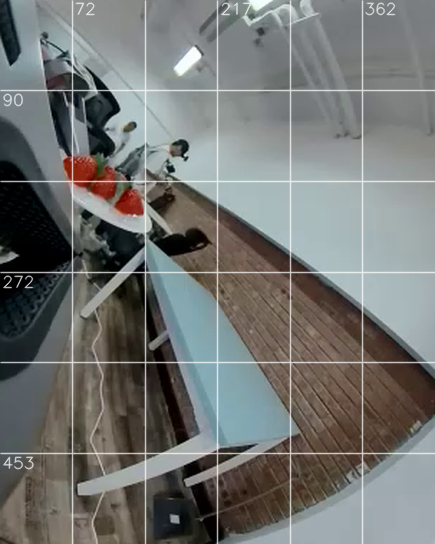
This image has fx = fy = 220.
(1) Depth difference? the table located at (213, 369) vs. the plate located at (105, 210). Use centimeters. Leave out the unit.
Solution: 52
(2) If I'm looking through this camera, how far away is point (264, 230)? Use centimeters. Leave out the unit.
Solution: 182
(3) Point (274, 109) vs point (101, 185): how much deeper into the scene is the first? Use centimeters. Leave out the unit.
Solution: 256
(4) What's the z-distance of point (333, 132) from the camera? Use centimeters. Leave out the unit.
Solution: 195
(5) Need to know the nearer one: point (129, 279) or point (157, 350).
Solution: point (157, 350)
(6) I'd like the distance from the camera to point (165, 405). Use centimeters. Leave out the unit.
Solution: 145
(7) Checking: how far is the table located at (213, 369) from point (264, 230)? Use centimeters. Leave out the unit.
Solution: 135
